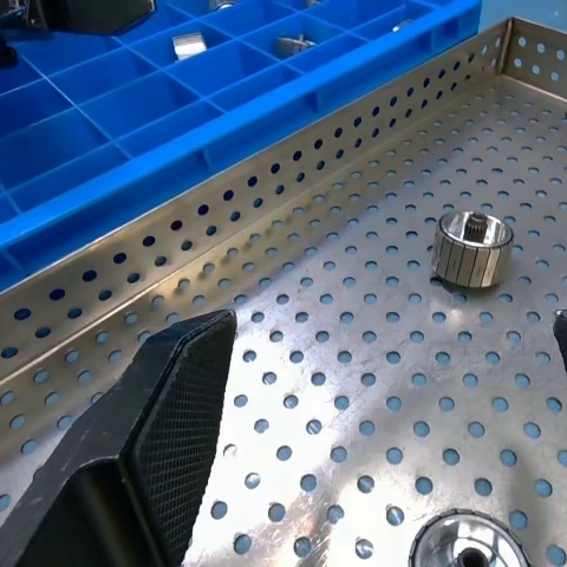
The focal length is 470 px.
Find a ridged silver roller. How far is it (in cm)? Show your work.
Position in the image: (473, 241)
Endpoints: (435, 242), (509, 257)
Span in the image = √((509 − 435)² + (257 − 242)²) = 76 px
Real span ≈ 3.4 cm
Distance from the camera = focal length × real span / span in the image = 470 × 3.4 / 76 = 21.0 cm
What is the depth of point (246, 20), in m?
0.365
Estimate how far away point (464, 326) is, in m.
0.215
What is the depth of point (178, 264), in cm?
23.7
